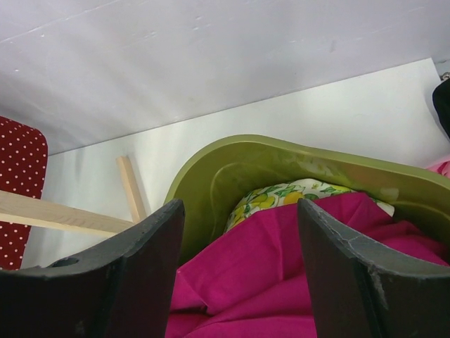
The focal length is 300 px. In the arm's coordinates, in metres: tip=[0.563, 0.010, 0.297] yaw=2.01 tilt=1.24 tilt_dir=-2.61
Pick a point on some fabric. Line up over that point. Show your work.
Fabric: at (240, 297)
Spot straight below the gripper: (281, 238)
Offset right in the picture ≈ -0.043 m
Offset up in the picture ≈ -0.051 m
Picture right, in the arm's axes = (cos(yaw), sin(yaw)) = (cos(2.01), sin(2.01)) = (-0.425, 0.905)
Picture up, in the arm's axes = (-sin(yaw), cos(yaw)) = (-0.905, -0.425)
Move = offset right · picture right + offset up · picture up = -0.043 · (-0.425, 0.905) + (-0.051) · (-0.905, -0.425) = (0.064, -0.017) m
Goal = tip + move = (0.563, 0.010) + (0.064, -0.017) = (0.627, -0.007) m
Distance to move = √(0.064² + (-0.017)²) = 0.066 m
Lined up to begin with (within 0.02 m)? 0.066 ≥ 0.02, so no
